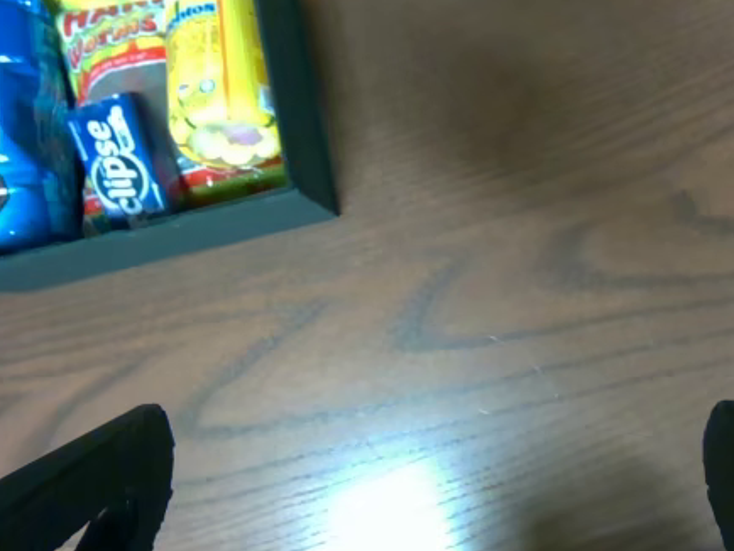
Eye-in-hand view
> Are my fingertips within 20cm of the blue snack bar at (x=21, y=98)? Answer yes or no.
No
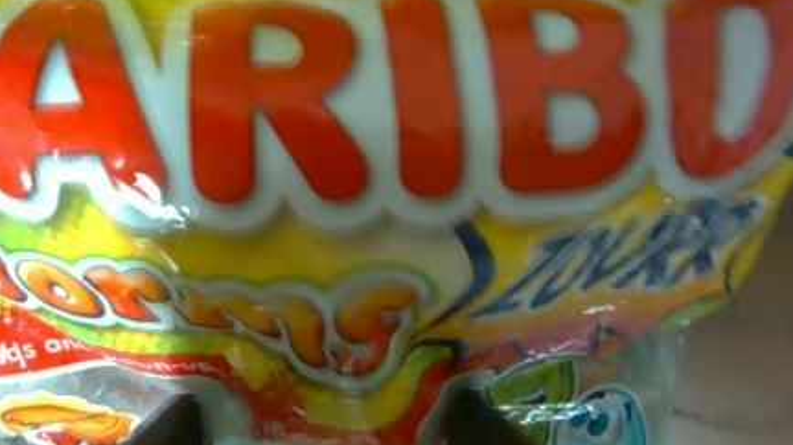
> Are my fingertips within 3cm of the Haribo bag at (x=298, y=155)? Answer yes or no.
No
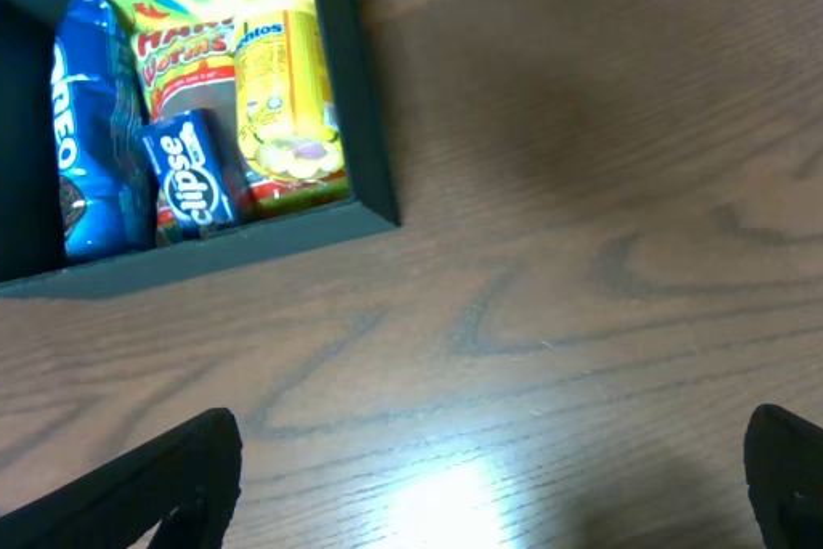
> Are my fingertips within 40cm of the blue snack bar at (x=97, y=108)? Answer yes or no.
Yes
